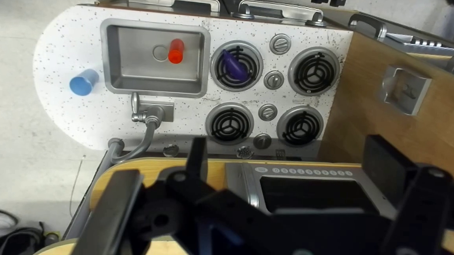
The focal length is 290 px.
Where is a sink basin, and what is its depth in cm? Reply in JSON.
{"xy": [141, 72], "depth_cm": 76.8}
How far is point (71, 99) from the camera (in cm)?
72.0
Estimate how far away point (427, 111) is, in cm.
46.6
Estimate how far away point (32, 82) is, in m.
1.253
